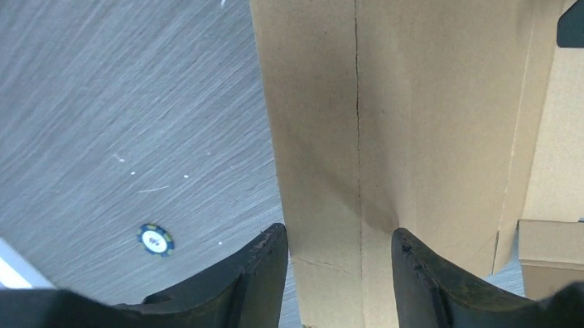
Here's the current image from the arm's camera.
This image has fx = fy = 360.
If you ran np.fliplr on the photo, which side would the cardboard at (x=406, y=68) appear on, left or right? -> Left
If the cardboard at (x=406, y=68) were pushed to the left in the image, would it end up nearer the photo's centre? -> Yes
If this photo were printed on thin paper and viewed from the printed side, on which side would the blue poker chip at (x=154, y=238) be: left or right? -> Left
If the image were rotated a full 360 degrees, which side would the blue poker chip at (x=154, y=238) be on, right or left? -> Left
